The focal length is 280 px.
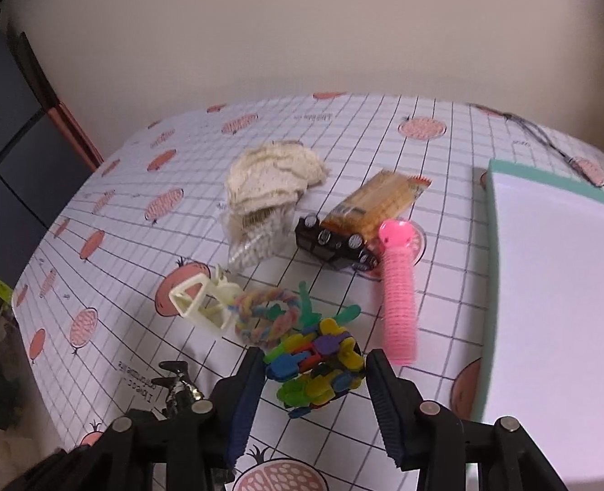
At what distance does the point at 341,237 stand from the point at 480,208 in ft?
0.478

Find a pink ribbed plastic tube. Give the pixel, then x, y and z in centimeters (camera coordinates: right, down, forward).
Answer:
[398,297], at (6.3, 3.3, 17.2)

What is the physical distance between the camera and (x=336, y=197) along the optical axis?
0.281m

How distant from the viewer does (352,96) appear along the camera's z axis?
436 millimetres

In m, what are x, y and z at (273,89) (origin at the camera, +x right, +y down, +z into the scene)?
(-0.069, -0.370, 0.582)

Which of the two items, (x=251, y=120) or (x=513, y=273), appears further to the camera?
(x=251, y=120)

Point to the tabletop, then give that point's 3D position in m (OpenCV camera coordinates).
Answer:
(443,152), at (0.165, -0.116, 0.289)

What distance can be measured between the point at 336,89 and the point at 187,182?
1.172ft

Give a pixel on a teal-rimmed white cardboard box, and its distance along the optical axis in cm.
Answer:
[495, 279], 16.0 cm

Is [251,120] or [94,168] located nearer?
[251,120]

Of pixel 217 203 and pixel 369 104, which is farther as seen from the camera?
pixel 369 104

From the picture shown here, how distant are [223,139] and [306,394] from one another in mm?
452

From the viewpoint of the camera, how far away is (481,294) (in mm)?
178

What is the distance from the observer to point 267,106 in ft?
1.640

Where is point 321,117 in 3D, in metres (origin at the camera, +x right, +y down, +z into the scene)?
(0.028, -0.202, 0.407)

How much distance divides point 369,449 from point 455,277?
0.141m

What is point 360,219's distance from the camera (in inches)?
8.43

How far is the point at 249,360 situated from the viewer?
10.4 centimetres

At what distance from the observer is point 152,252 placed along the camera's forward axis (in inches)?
12.37

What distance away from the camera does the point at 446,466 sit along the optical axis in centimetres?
4.3
